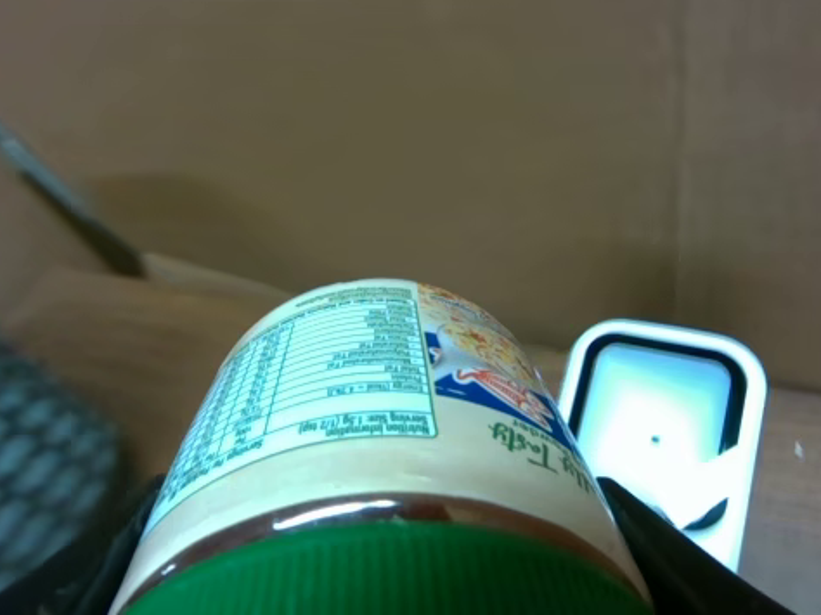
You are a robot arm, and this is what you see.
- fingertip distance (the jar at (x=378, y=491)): 3.5 centimetres
